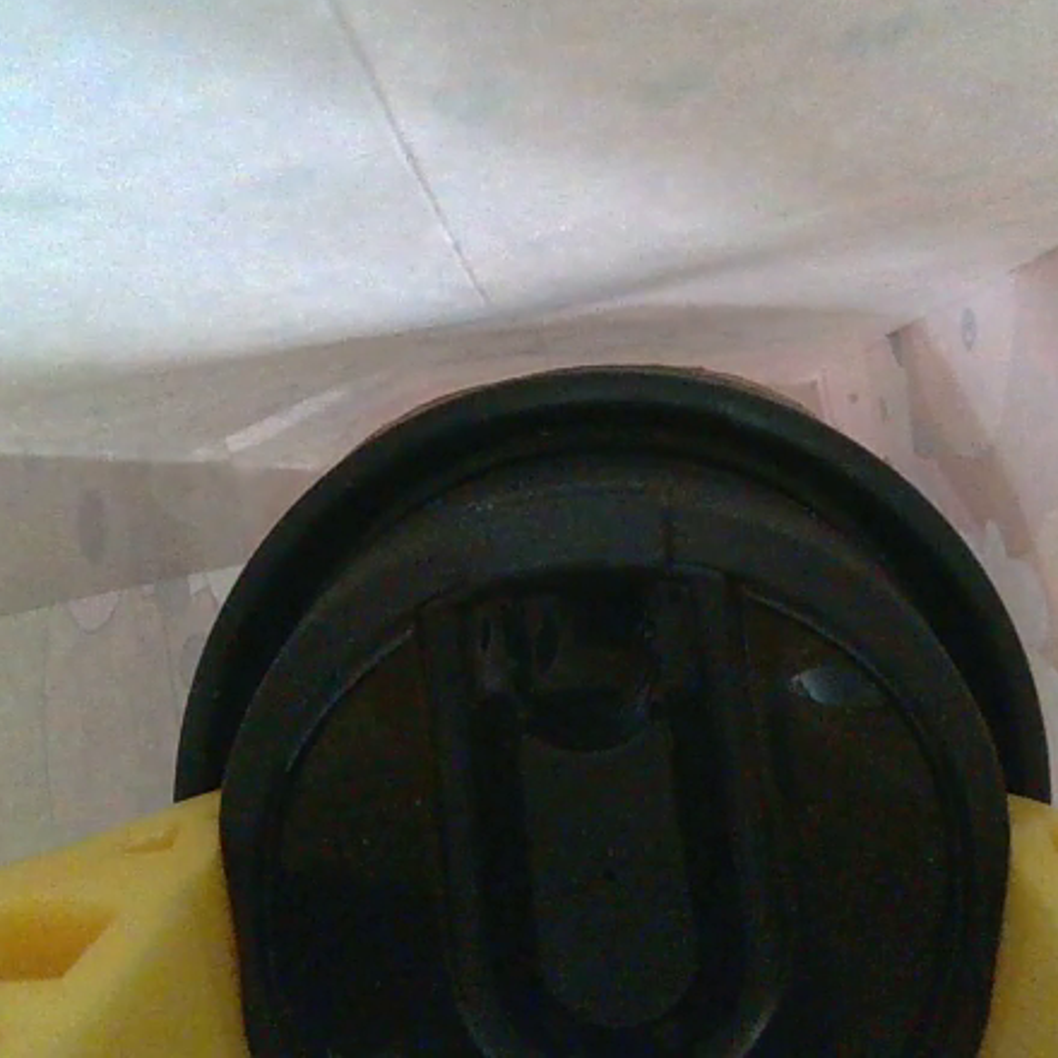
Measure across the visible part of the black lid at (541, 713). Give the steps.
Physical span ≈ 8.4 cm
Opposite edges: (186, 715), (1034, 711)
Span in the image = √((1034 - 186)² + (715 - 711)²) = 848 px
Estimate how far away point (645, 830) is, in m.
0.075
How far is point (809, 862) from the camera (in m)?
0.075
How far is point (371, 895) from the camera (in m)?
0.074
